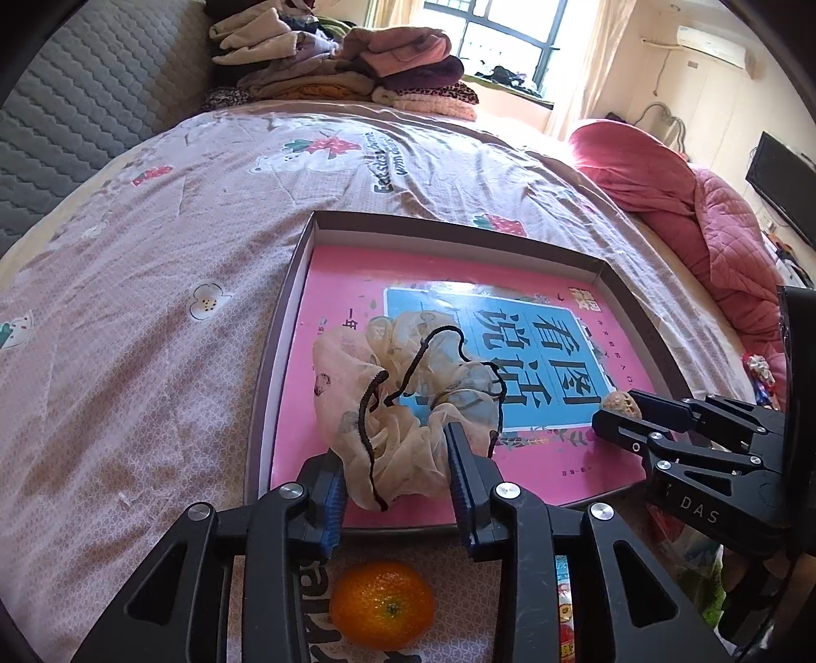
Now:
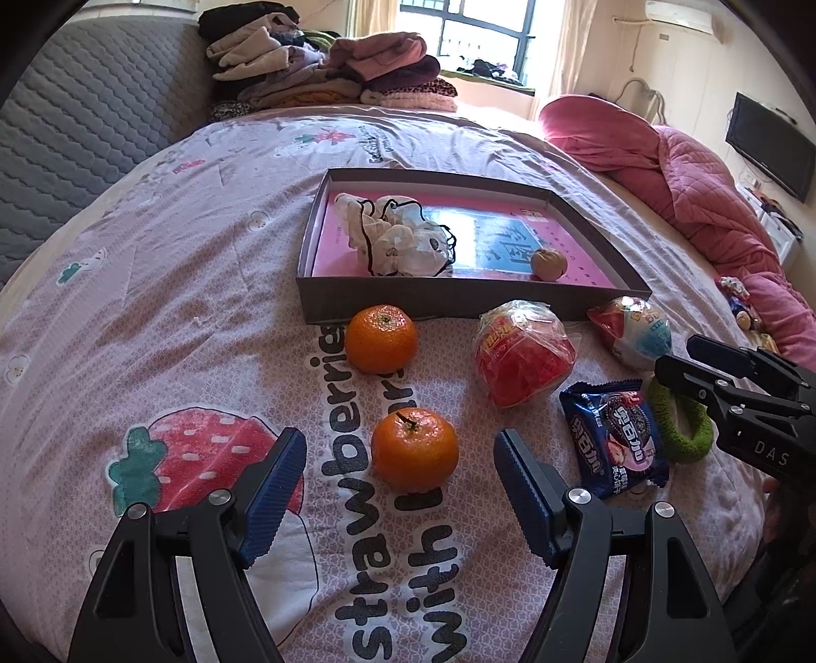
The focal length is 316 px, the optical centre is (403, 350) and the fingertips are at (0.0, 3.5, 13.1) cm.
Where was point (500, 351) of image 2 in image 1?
out of view
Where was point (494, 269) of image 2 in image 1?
[544, 427]
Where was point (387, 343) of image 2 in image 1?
[392, 630]
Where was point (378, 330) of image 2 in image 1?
[379, 617]
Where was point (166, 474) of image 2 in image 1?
out of view
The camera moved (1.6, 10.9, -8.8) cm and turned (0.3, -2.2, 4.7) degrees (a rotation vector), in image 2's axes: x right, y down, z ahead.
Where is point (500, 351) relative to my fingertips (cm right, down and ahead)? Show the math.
Match in image 1: out of view, so can't triangulate
Depth by eye ≈ 14.3 cm
Right of the camera ≈ 4.6 cm
Down from the camera ≈ 0.1 cm
Offset = (right, down, depth) - fingertips = (4.6, 0.1, 14.3) - (0.0, 3.5, 13.1) = (4.6, -3.4, 1.2) cm
Would closing now pinch that exact spot? no
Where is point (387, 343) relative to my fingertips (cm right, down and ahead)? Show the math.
Match in image 1: (392, 630)
Lens distortion: too large to triangulate
Depth by eye ≈ 16.6 cm
Right of the camera = (x - centre x) × depth / focal length = (387 - 403) × 16.6 / 316 = -0.8 cm
Down from the camera = (y - centre y) × depth / focal length = (343 - 350) × 16.6 / 316 = -0.4 cm
Offset = (right, down, depth) - fingertips = (-0.8, -0.4, 16.6) - (0.0, 3.5, 13.1) = (-0.8, -3.9, 3.5) cm
Would closing now pinch that exact spot? no
